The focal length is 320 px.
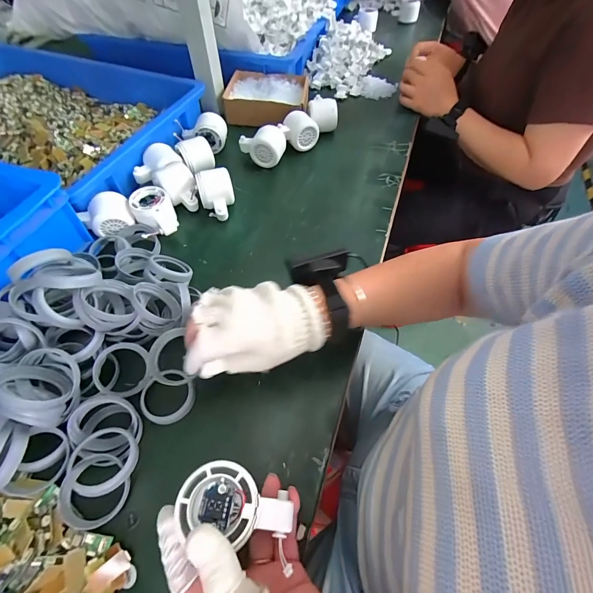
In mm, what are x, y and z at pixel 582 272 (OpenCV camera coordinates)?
(186, -15, 206)

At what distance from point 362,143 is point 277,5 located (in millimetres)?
492

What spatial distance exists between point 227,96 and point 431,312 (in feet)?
2.053

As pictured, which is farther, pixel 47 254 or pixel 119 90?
pixel 119 90

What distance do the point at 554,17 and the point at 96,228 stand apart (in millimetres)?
941

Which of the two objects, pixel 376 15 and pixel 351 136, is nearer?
pixel 351 136

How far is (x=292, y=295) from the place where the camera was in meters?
0.324

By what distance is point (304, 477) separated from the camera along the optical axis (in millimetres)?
313

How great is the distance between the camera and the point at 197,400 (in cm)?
35.3

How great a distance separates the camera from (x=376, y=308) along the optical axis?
35.5cm

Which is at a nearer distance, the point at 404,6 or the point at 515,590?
the point at 515,590

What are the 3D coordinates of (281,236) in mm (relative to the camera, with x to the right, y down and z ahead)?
(-24, -95, 503)

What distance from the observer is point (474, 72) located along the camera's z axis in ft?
2.621

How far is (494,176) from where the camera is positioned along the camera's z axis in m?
0.759

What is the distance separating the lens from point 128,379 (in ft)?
1.240

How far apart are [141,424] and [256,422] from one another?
4.76 inches

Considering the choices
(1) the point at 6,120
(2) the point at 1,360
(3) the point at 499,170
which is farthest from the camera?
(3) the point at 499,170

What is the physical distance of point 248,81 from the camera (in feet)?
2.393

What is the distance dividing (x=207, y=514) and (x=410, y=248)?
0.762 meters

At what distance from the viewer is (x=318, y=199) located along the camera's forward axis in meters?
0.545

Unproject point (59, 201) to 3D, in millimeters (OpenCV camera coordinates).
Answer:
(-301, -121, 400)

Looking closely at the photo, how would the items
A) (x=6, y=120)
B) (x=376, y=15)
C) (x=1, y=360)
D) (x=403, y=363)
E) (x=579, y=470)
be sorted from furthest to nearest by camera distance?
(x=376, y=15)
(x=6, y=120)
(x=403, y=363)
(x=1, y=360)
(x=579, y=470)

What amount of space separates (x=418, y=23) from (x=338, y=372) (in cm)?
139.1
